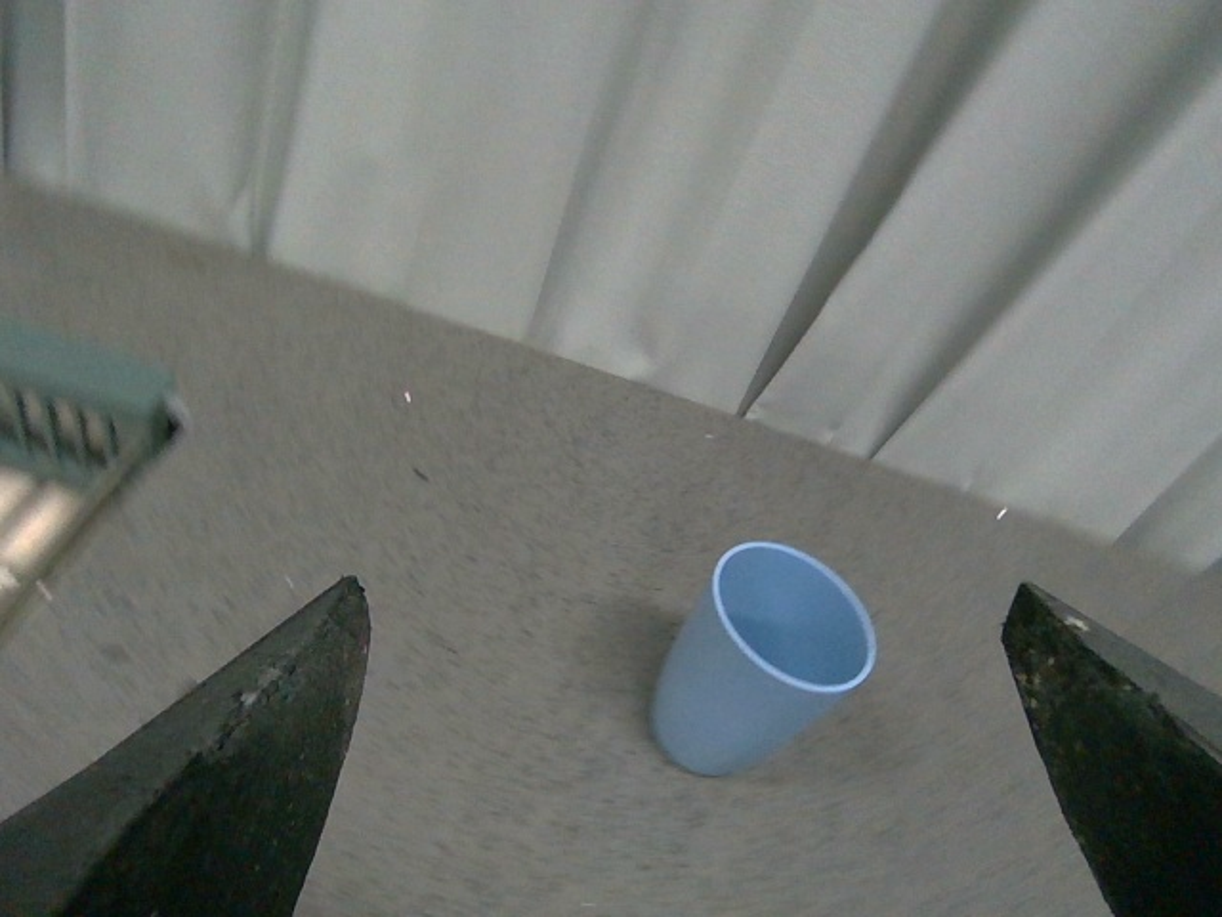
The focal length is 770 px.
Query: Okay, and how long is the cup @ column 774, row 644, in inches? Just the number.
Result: 4.6
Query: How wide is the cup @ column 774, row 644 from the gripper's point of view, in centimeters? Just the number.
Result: 7.3
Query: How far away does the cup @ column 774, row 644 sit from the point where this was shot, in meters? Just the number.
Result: 0.383
